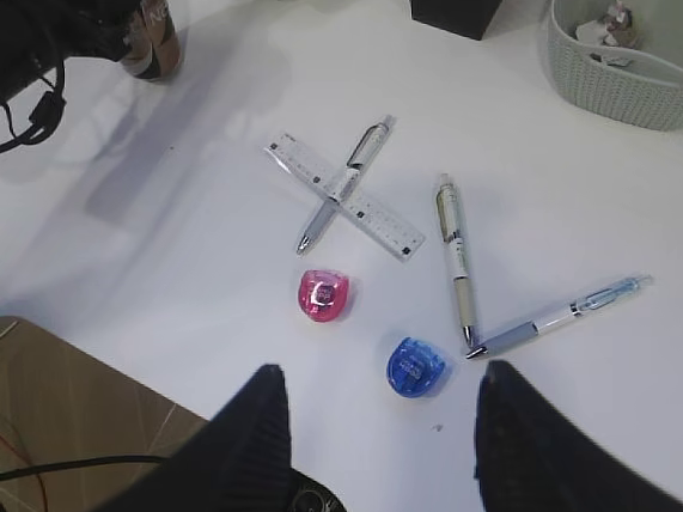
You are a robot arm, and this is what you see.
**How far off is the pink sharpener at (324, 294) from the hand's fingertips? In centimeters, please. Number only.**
34.2

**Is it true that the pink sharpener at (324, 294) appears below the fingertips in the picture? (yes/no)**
No.

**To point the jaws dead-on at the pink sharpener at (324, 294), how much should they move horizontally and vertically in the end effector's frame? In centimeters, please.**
3.8 to the left, then 14.5 down

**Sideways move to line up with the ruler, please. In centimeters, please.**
1.0 to the right

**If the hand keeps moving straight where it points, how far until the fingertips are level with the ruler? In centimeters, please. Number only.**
36.0

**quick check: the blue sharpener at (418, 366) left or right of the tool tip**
right

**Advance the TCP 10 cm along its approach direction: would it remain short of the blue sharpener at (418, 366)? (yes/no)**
Yes.

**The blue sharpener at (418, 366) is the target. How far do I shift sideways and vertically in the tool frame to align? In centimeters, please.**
3.2 to the right, then 17.9 down

